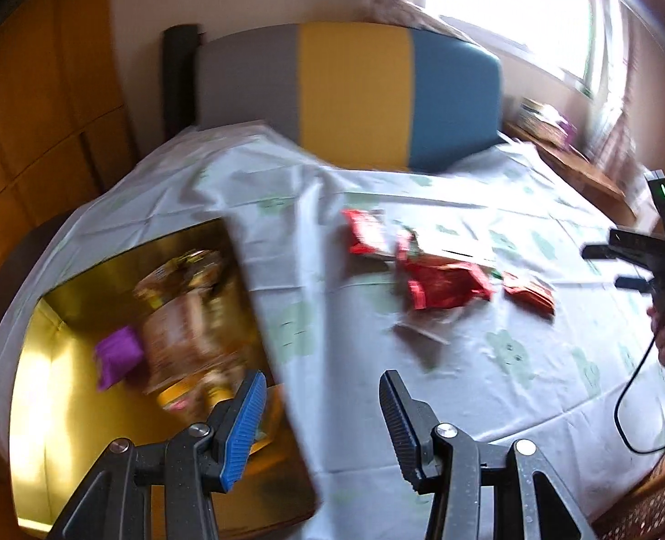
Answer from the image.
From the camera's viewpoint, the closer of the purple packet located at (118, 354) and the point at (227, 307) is the purple packet located at (118, 354).
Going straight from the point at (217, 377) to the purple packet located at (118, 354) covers 11 cm.
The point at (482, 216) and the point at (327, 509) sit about 43 cm from each other.
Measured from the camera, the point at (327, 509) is 13 cm away.
